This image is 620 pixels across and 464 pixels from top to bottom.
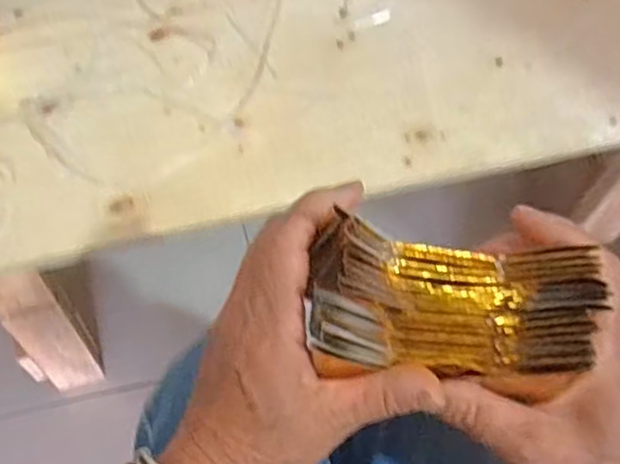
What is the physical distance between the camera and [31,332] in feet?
2.247

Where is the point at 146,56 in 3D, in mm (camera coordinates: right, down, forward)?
(-132, -138, 568)

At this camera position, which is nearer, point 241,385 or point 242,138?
point 241,385

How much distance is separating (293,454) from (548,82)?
40.5cm

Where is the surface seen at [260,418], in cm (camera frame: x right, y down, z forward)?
(-2.0, 7.5, 26.9)

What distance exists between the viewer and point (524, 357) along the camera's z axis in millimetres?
275

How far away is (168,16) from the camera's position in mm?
591

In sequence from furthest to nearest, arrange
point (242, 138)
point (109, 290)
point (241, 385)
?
point (109, 290) → point (242, 138) → point (241, 385)

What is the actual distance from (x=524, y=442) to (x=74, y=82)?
17.04 inches

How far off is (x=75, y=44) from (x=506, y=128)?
34.9 centimetres

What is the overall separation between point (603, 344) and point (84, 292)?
0.713m

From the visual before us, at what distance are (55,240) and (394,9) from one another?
33.1cm

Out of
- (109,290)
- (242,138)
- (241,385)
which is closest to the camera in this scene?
(241,385)

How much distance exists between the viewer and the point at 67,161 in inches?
20.11

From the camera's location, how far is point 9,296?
616mm

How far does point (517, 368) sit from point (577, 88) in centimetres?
35.4

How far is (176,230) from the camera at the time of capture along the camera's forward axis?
1.609 ft

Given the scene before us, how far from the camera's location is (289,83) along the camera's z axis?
55.6 centimetres

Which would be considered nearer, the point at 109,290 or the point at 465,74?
the point at 465,74

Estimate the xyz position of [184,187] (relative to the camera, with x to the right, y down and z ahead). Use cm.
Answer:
(-9.3, -3.1, 50.9)

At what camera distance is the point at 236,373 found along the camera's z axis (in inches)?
10.63

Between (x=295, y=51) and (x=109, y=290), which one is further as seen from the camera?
(x=109, y=290)

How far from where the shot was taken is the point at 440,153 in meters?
0.535
